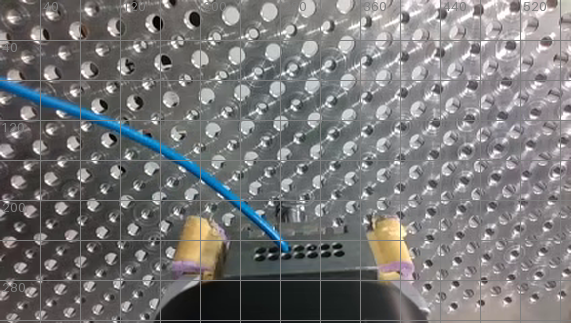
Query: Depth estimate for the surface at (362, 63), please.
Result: Close to 0.243 metres.
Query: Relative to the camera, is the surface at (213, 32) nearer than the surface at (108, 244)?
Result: yes
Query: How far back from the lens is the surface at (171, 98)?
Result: 0.245 metres or so.
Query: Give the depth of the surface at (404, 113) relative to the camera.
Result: The depth is 0.256 metres.
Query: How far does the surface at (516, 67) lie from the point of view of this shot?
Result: Its depth is about 0.248 metres.
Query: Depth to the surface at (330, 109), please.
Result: That's 0.253 metres.
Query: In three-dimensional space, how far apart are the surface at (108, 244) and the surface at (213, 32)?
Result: About 0.161 metres apart.
